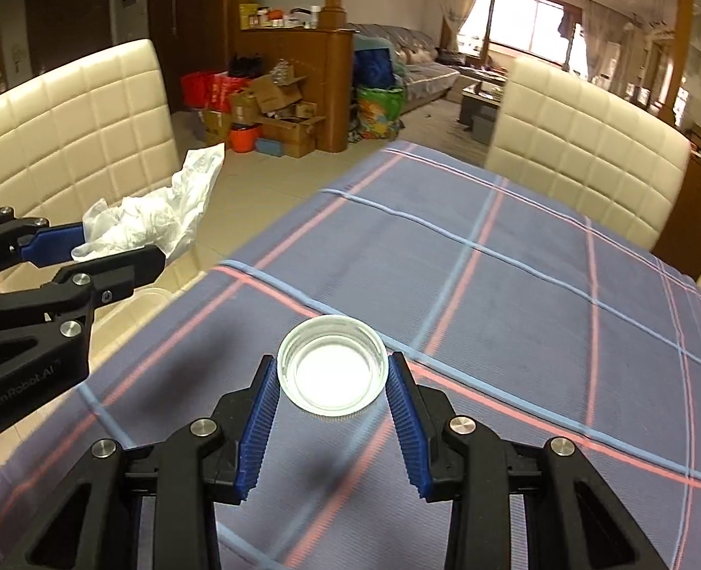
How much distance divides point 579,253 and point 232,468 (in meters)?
0.441

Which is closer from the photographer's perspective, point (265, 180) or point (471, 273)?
point (471, 273)

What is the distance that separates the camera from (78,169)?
37.2cm

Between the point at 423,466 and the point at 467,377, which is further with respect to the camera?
the point at 467,377

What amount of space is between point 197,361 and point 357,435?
0.395 ft

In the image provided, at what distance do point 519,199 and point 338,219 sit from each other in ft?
0.901

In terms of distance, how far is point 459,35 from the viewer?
14.203 feet

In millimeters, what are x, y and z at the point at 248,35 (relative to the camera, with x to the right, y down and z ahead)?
(-713, -1794, 1903)

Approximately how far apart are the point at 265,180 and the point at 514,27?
504.8 centimetres

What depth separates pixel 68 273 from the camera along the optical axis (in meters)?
0.094

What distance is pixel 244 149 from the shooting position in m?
2.175

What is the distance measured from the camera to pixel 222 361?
22.3cm

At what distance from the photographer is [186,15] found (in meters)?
2.166

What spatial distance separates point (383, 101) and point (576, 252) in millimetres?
2332

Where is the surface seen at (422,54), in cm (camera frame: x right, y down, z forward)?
(107.7, -327.9, 402.5)

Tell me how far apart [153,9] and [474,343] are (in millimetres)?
3785

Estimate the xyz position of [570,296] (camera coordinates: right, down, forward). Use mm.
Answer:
(230, 14, 303)

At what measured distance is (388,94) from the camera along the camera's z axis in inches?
89.11

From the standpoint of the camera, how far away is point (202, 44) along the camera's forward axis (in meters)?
2.032

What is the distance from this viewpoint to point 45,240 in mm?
105

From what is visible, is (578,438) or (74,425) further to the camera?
(578,438)

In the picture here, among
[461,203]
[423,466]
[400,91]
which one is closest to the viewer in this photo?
[423,466]

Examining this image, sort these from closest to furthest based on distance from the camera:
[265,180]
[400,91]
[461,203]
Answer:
1. [461,203]
2. [265,180]
3. [400,91]
